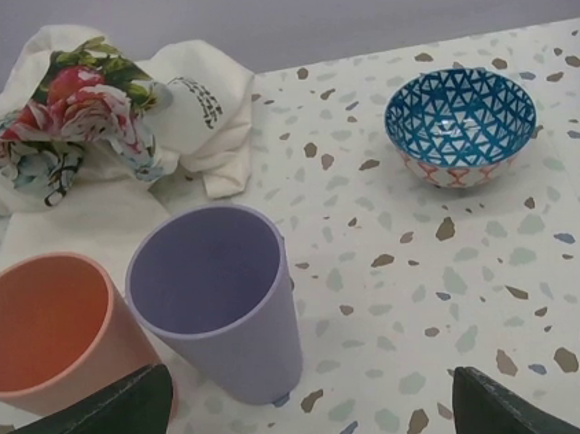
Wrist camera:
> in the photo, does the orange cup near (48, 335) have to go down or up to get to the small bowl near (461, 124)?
up
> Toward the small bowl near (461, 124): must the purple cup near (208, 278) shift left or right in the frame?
right
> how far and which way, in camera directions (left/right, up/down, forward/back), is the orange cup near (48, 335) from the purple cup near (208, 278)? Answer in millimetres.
98 to the left / 36 down / 8 back
